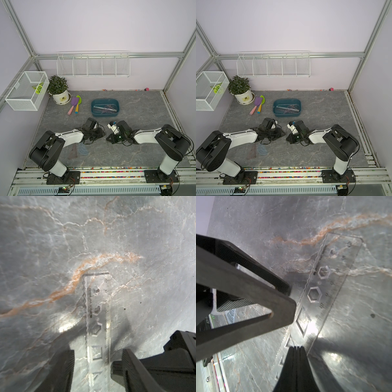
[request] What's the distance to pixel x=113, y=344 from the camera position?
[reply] ~0.134 m
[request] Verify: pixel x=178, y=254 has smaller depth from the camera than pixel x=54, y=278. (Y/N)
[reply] N
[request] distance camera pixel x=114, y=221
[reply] ~0.101 m
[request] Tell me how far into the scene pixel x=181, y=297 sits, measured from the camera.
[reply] ~0.283 m
